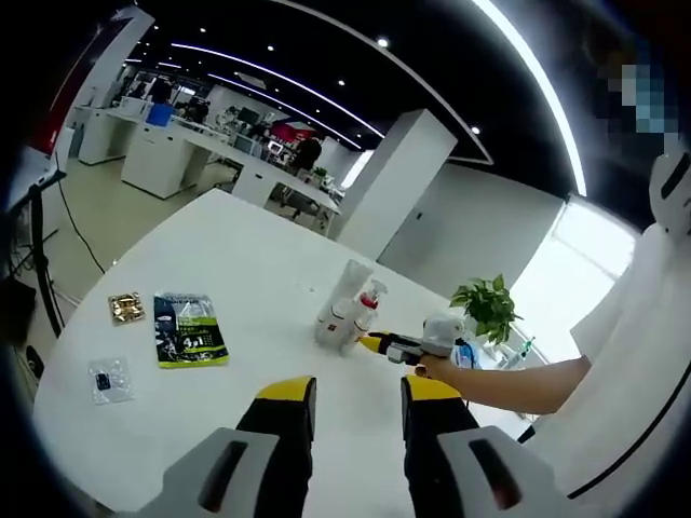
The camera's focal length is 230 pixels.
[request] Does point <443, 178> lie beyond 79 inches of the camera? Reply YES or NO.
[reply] YES.
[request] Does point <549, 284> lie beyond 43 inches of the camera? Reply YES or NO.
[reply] YES.
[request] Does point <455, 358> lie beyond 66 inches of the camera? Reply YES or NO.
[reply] NO.
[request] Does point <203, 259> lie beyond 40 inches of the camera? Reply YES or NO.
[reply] NO.
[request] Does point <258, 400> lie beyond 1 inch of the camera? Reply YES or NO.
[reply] YES.
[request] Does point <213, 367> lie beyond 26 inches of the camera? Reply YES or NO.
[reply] NO.
